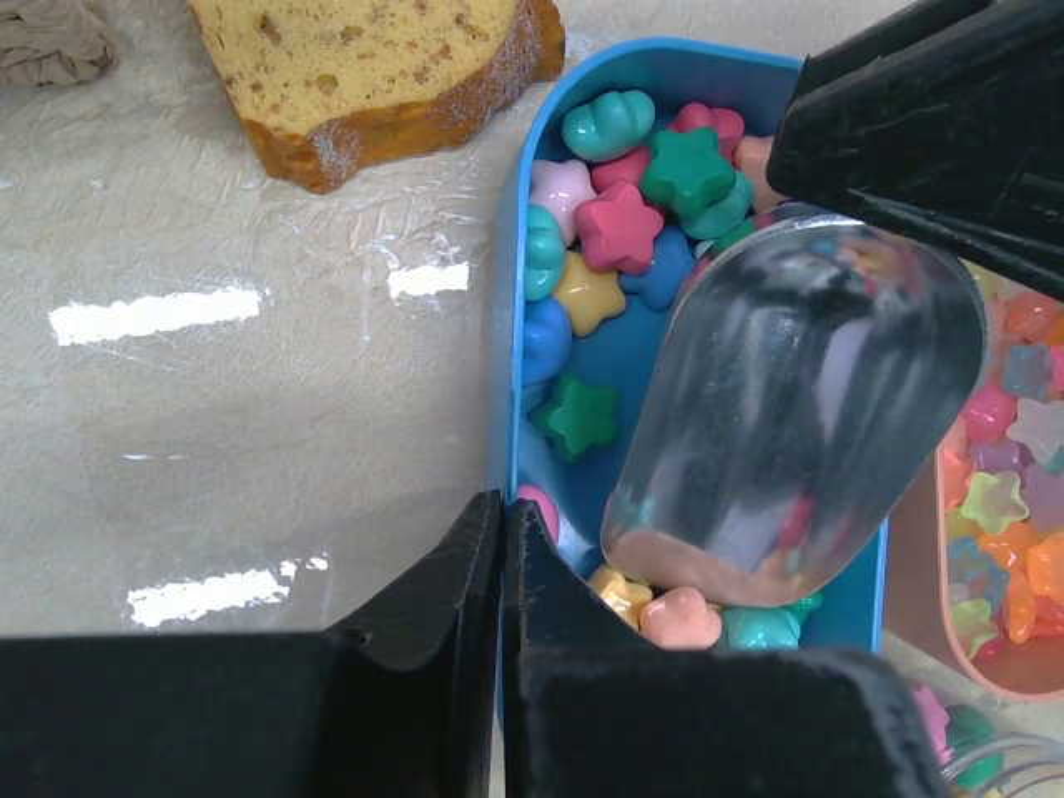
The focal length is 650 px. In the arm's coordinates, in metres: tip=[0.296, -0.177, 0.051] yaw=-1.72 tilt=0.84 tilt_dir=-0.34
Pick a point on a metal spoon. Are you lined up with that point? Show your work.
Metal spoon: at (798, 416)
Spot straight below the gripper: (485, 486)
Error right in the image ~ 0.057 m
Error up in the image ~ 0.023 m
Image right, in the arm's axes = (cos(yaw), sin(yaw)) = (cos(-1.72), sin(-1.72)) = (-0.149, -0.989)
Image up, in the arm's axes = (-sin(yaw), cos(yaw)) = (0.989, -0.149)
Move = error right * image right + error up * image up = 0.057 * (-0.149, -0.989) + 0.023 * (0.989, -0.149) = (0.014, -0.060) m
Target = tip + move = (0.296, -0.177) + (0.014, -0.060) = (0.310, -0.237) m
Distance to move = sqrt(0.014**2 + (-0.060)**2) = 0.062 m
Lined up (within 0.02 m)? 0.062 >= 0.02, so no
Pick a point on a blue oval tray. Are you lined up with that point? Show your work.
Blue oval tray: at (507, 316)
Spot straight below the gripper: (485, 486)
Error right in the image ~ 0.000 m
Error up in the image ~ 0.045 m
Image right, in the arm's axes = (cos(yaw), sin(yaw)) = (cos(-1.72), sin(-1.72)) = (-0.149, -0.989)
Image up, in the arm's axes = (-sin(yaw), cos(yaw)) = (0.989, -0.149)
Move = error right * image right + error up * image up = 0.000 * (-0.149, -0.989) + 0.045 * (0.989, -0.149) = (0.045, -0.007) m
Target = tip + move = (0.296, -0.177) + (0.045, -0.007) = (0.341, -0.184) m
Distance to move = sqrt(0.045**2 + (-0.007)**2) = 0.046 m
Lined up (within 0.02 m)? 0.046 >= 0.02, so no
